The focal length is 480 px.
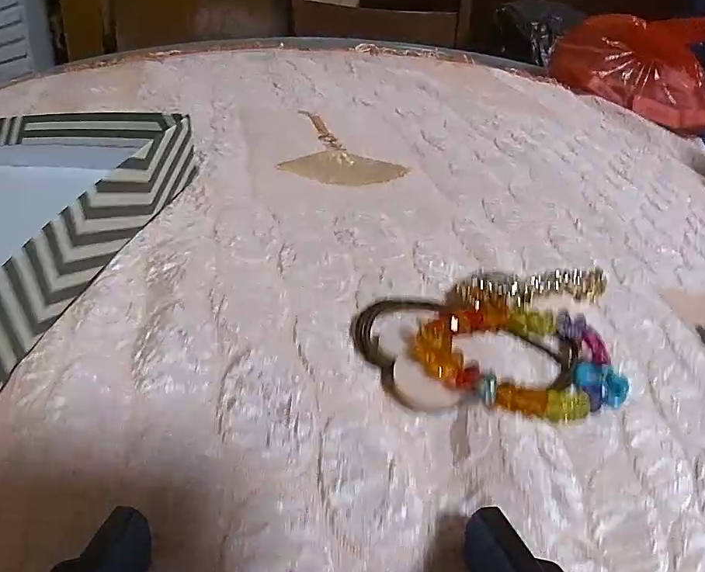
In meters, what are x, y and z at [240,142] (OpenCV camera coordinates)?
(-0.067, -0.091, 0.282)

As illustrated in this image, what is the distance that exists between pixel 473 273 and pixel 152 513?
0.503 feet

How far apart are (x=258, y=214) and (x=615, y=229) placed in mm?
204

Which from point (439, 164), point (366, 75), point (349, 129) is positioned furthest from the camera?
point (366, 75)

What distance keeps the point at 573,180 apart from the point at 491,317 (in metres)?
0.184

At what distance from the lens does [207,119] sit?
312 millimetres

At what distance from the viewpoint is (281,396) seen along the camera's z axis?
141mm

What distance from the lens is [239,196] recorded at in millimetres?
230

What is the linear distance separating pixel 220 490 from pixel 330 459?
1.25 inches

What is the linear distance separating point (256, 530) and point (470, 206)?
192mm

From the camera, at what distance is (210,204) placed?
0.729ft

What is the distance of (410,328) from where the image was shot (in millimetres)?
168

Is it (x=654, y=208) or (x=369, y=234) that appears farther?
(x=654, y=208)

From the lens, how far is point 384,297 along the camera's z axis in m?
0.180

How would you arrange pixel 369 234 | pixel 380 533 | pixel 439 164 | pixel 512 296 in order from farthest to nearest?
pixel 439 164 > pixel 369 234 > pixel 512 296 > pixel 380 533

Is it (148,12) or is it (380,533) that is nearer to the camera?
(380,533)

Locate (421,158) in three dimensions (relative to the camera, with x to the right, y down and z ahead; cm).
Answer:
(4.3, -7.9, 28.5)

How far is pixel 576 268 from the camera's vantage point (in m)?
0.216

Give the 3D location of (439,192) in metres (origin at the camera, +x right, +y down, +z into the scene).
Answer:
(0.046, -0.051, 0.252)

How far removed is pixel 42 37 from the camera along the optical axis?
85.0 centimetres

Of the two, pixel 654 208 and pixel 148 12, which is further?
pixel 148 12

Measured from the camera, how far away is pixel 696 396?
161 mm

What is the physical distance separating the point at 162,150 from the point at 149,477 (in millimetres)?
146
